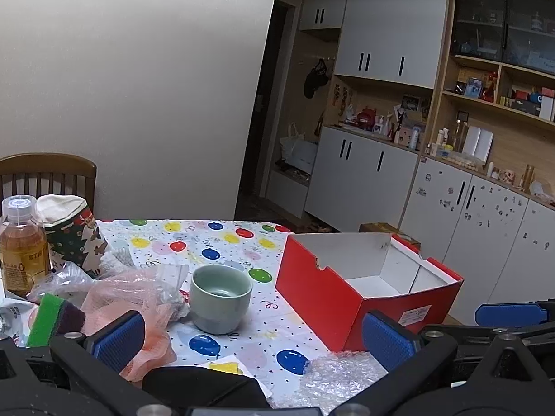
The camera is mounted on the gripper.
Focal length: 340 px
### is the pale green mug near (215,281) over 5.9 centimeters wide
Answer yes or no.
yes

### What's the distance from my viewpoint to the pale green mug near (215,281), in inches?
20.2 inches

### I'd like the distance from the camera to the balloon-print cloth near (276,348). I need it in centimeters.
46.8 centimeters

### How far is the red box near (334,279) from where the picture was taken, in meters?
0.477 meters

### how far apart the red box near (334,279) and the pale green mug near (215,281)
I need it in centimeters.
17.6 centimeters

